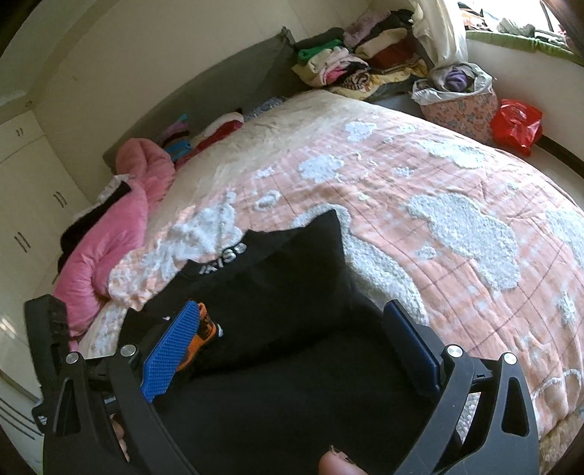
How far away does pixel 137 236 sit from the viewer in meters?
0.674

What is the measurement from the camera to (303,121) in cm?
86.2

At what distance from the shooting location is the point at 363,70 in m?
1.153

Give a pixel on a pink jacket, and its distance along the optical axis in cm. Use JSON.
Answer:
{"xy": [117, 232], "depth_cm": 63.0}

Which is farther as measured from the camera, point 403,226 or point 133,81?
point 133,81

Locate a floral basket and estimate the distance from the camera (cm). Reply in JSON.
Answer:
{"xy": [458, 104], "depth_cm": 84.1}

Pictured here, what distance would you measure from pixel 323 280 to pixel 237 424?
0.176 m

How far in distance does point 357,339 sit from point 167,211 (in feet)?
2.923

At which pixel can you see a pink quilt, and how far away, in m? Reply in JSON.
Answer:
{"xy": [424, 187], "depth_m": 0.289}

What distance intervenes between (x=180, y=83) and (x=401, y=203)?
2.240 meters

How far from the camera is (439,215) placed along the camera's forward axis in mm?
242

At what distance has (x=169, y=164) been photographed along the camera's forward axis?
1.419 metres

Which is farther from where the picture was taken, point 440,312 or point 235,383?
point 235,383

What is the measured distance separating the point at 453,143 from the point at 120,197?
1147mm

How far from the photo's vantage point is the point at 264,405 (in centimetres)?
17.1

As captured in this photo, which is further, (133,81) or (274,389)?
(133,81)

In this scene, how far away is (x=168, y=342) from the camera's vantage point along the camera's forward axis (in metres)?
0.076

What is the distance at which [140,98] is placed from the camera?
5.136ft

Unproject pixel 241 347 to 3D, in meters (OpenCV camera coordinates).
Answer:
(-0.055, 0.120, 0.227)

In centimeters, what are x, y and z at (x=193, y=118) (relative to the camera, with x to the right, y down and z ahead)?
(-82.6, -99.8, 161.7)
